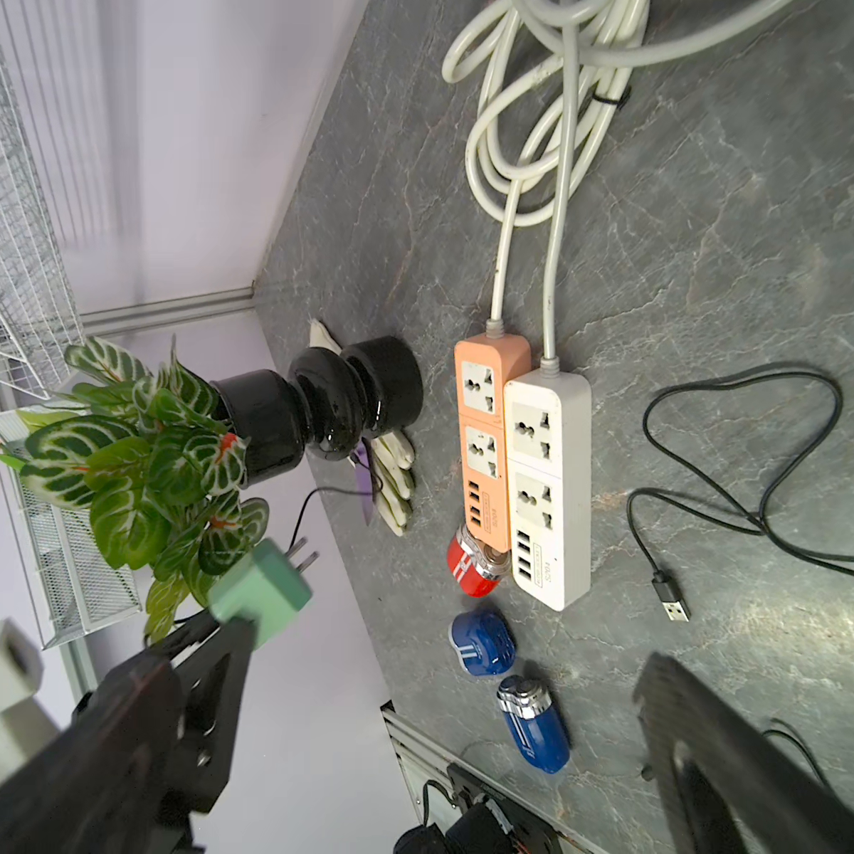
required lateral move for the adapter at 546,401: right
end effector to the adapter at 546,401 axial: 8.4 inches
